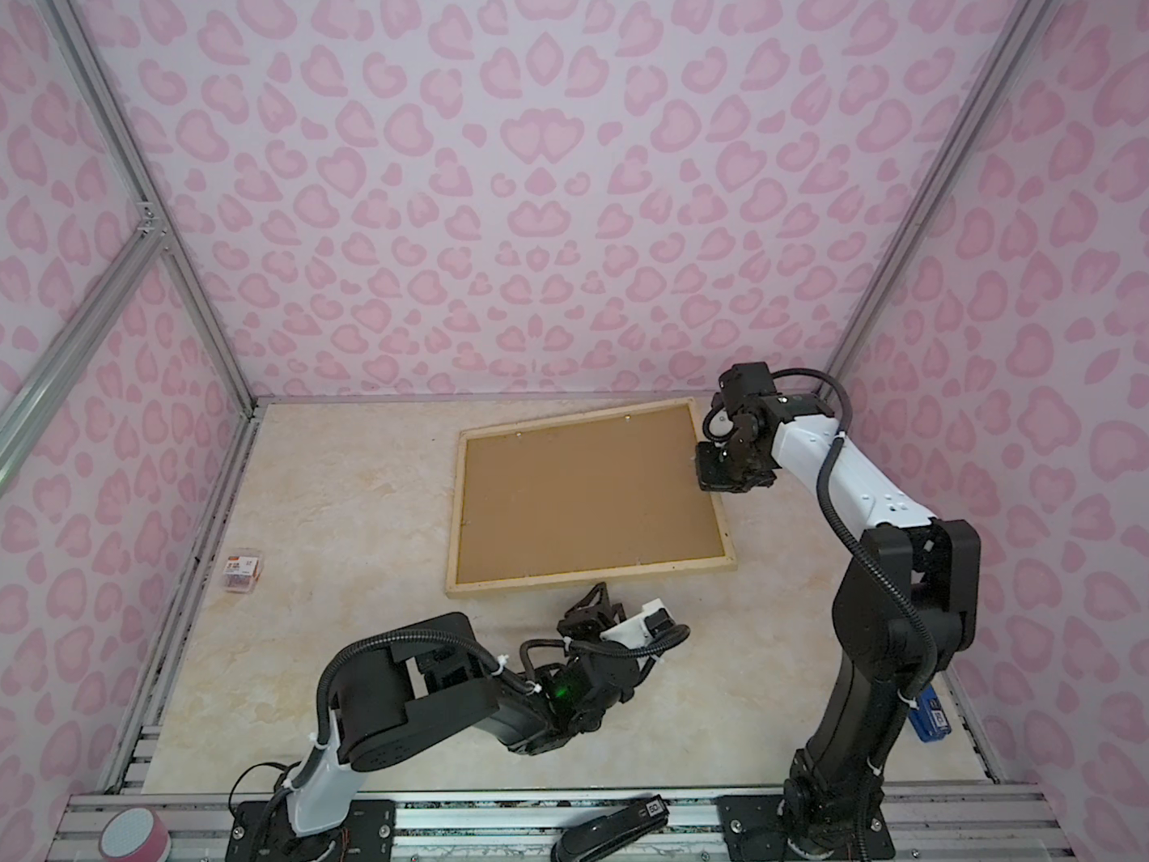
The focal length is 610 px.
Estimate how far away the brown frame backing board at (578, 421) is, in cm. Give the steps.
Real span ~ 40.8 cm
Endpoints: (467, 438), (689, 404)
Apparent span = sqrt((689 - 467)**2 + (438 - 404)**2) = 225 px
Distance = focal length * real span / apparent span = 610 * 40.8 / 225 = 110.6 cm
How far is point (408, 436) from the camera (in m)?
1.175
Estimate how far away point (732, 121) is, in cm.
87.3
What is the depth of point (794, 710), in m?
0.848
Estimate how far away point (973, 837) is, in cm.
74.5
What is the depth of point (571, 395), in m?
1.245
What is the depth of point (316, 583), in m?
0.973
